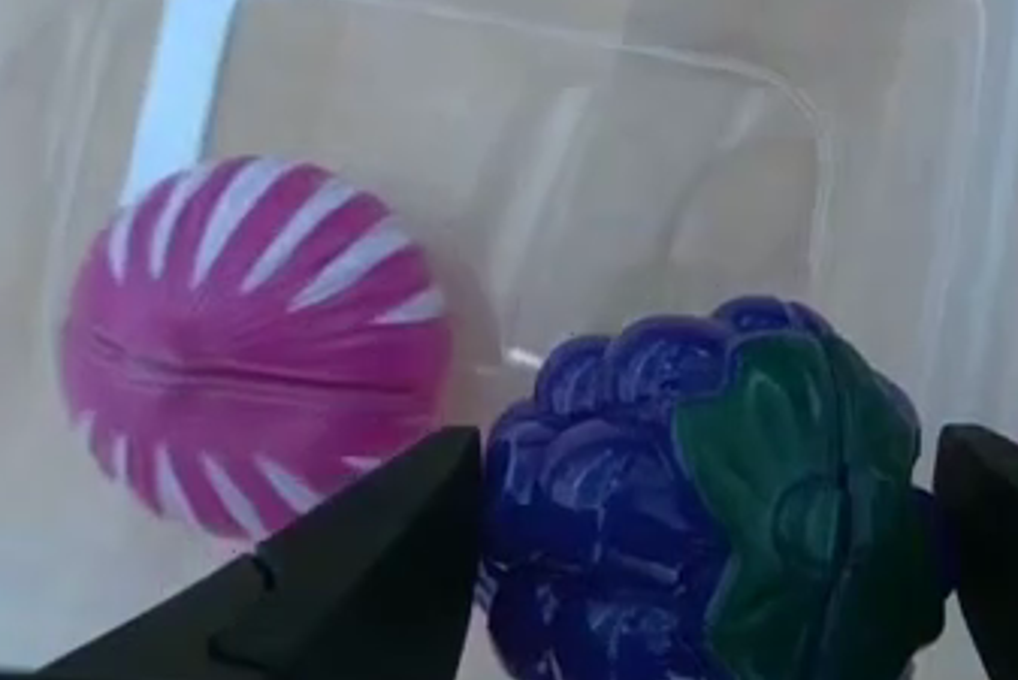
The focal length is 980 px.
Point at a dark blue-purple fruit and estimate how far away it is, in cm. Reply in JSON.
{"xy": [708, 542], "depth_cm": 9.0}
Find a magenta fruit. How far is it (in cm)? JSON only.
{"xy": [255, 352], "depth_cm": 14.1}
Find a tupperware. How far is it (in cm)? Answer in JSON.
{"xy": [983, 116], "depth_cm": 16.6}
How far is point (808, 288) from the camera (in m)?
0.166
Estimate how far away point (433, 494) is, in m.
0.086
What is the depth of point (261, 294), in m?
0.141
